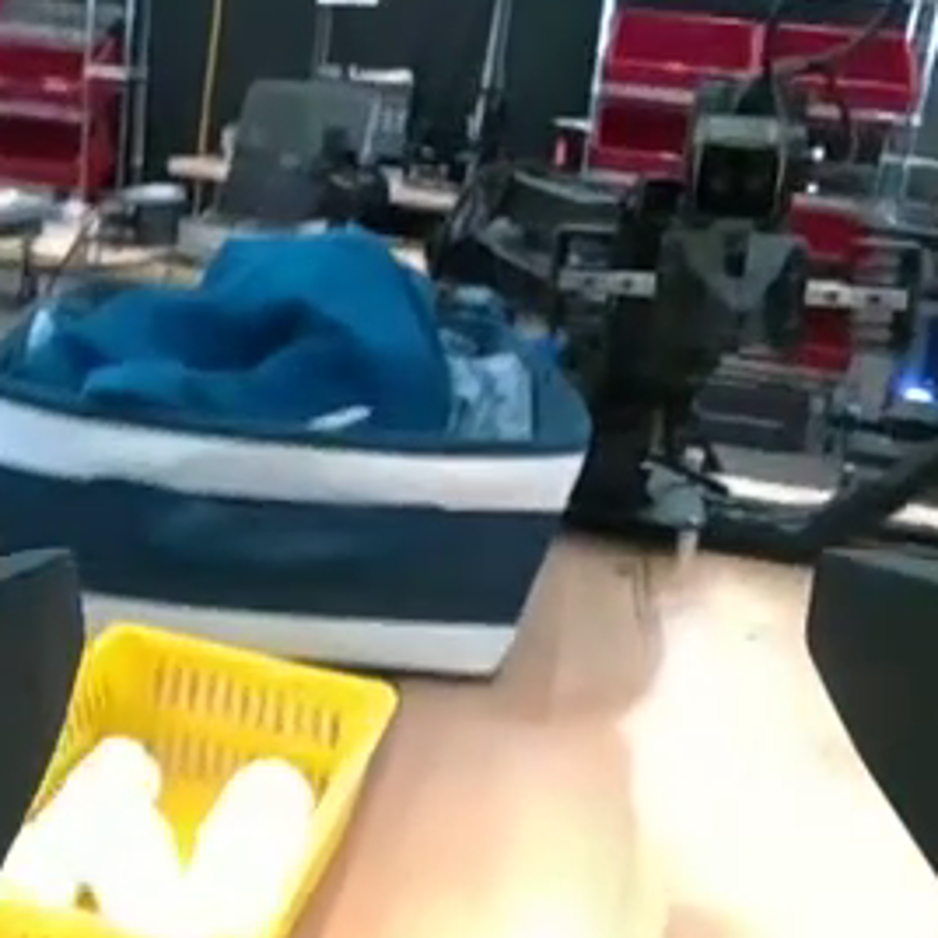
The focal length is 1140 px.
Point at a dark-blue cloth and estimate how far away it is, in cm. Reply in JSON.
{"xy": [295, 337], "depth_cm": 52.4}
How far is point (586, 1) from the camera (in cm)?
451.3
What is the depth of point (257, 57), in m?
4.87
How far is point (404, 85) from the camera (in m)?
4.48
